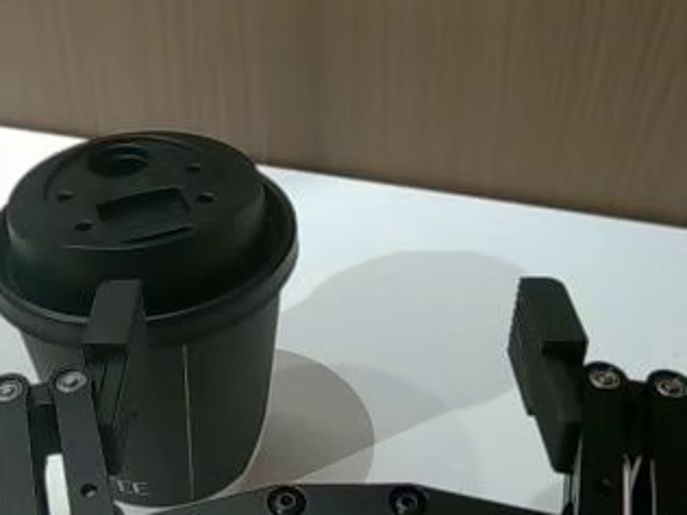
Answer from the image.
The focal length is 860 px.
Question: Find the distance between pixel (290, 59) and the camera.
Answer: Estimated at 42.3 cm.

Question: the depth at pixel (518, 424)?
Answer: Approximately 31.2 cm.

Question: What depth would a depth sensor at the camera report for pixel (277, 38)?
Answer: Estimated at 41.9 cm.

